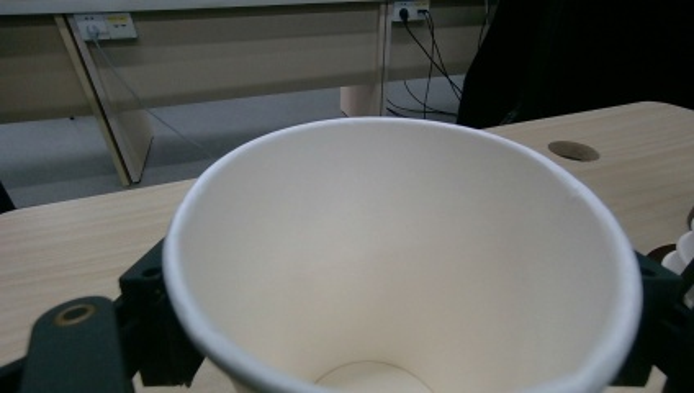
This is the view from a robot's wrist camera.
the cup located at <400, 262> distance from viewpoint ... 13.3 cm
the point at <334, 33> distance from viewpoint ... 153.5 cm
the point at <526, 130> distance from viewpoint ... 42.6 cm
the point at <110, 354> distance from viewpoint ... 5.1 cm
